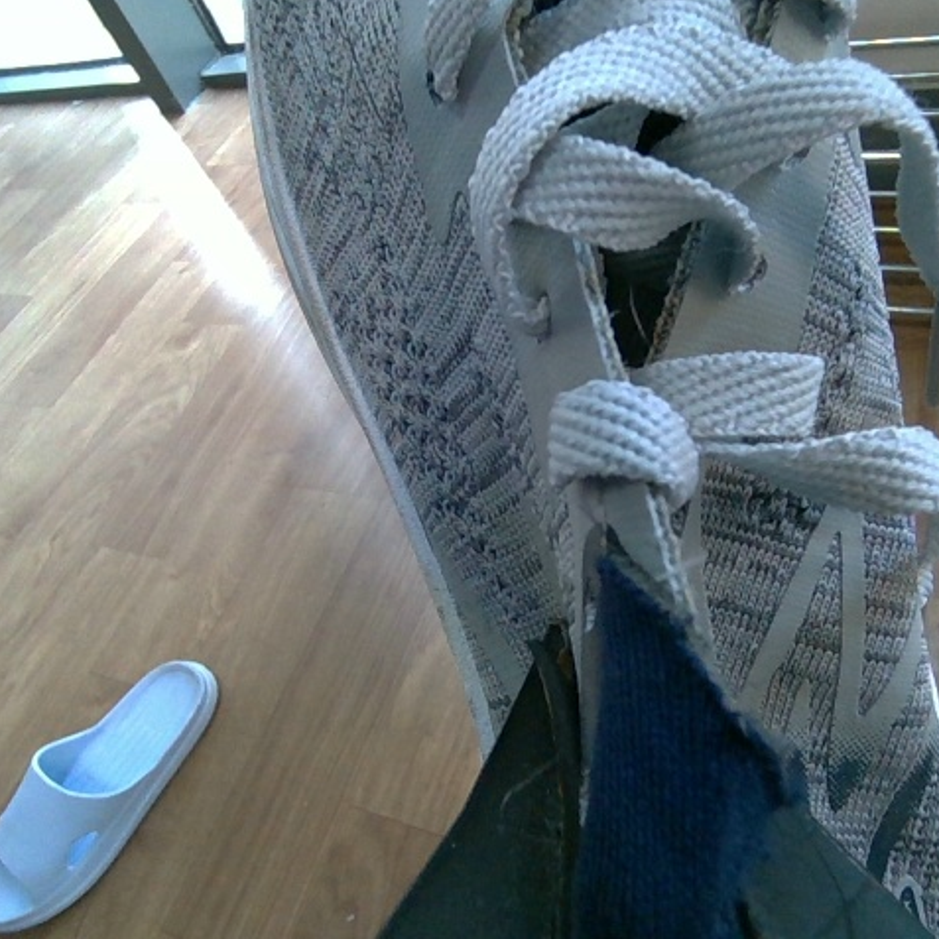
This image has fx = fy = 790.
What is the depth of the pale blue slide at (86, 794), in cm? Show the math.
Physical size ≈ 10.5 cm
Endpoints: (34, 758), (136, 829)
Size in pixels = √((136 − 34)² + (829 − 758)²) = 124 px
Depth = focal length × physical size ÷ size in pixels = 790 × 10.5 ÷ 124 = 66.9 cm
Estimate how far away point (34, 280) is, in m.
1.237
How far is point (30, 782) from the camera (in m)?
0.635
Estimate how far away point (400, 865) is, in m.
0.565
